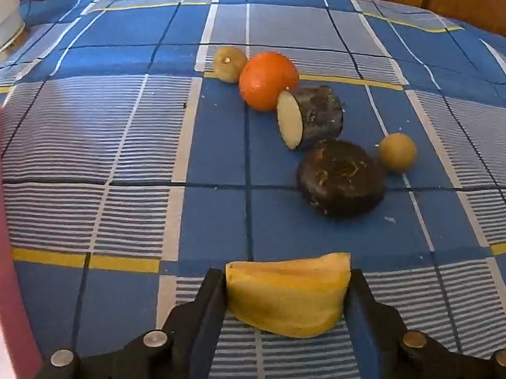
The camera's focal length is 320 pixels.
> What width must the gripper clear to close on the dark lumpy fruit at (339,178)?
~41 millimetres
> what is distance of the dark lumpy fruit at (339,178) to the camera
~152 millimetres
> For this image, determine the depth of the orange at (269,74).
~188 millimetres
